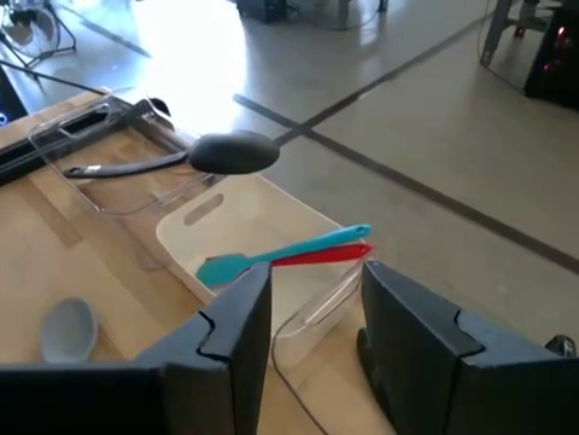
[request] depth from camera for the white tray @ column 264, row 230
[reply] 19.6 in
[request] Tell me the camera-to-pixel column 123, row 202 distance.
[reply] 22.0 in
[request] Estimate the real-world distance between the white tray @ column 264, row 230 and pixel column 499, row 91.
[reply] 96.8 in
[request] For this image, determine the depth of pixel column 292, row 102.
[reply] 94.7 in
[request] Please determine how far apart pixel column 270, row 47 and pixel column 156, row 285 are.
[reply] 113.0 in
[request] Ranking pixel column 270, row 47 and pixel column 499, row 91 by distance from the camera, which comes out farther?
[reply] pixel column 270, row 47
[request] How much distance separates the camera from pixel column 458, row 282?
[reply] 57.2 in
